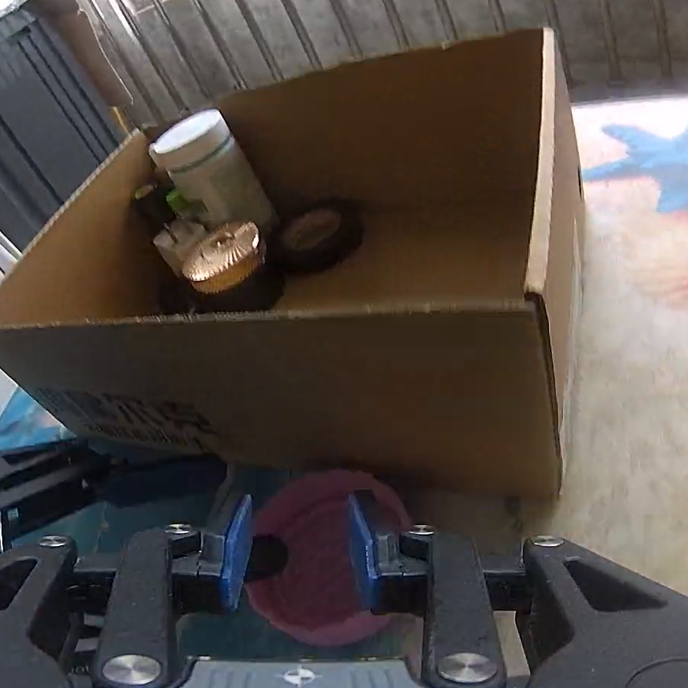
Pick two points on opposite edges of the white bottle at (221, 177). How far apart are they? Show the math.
Physical size ≈ 5.0 cm
Edge pixels: (186, 198), (248, 162)
Size in pixels = √((248 - 186)² + (198 - 162)²) = 72 px
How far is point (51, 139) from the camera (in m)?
1.06
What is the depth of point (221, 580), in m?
0.09
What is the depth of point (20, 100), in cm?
98.7
